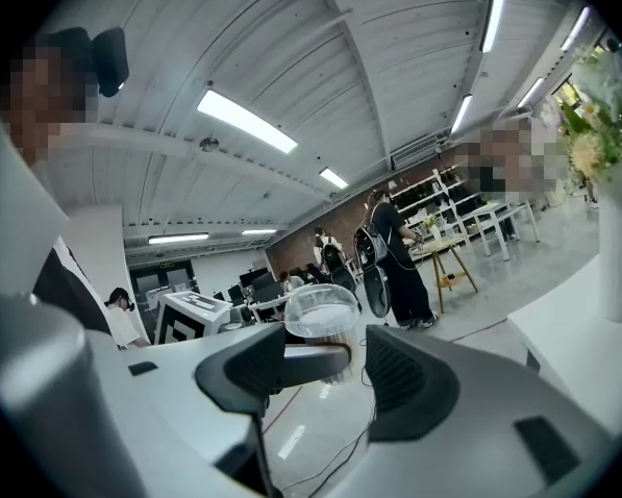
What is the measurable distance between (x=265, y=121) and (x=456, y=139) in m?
4.706

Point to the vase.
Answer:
(619, 260)

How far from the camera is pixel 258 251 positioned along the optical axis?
5188 mm

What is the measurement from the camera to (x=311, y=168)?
3.063 metres

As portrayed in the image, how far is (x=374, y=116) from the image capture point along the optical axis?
2023mm

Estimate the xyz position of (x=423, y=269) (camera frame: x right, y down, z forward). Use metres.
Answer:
(2.342, 0.430, 2.814)

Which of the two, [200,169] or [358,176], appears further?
[358,176]

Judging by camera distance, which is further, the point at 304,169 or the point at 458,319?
the point at 304,169

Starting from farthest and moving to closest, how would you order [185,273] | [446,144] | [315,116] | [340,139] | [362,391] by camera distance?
[185,273], [446,144], [340,139], [315,116], [362,391]

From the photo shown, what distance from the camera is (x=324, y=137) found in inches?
89.57

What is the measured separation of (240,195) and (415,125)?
153.88 inches

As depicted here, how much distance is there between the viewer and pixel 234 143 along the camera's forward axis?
1.774m

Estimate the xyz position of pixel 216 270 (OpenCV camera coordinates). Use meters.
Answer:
(-2.860, 0.636, 4.406)

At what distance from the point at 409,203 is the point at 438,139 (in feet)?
6.258

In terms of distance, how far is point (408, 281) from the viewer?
1211 mm

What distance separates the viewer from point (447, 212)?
2.966 m

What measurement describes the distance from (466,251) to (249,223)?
535.7 centimetres

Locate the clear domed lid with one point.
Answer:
(322,313)

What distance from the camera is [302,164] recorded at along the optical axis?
2.828 metres
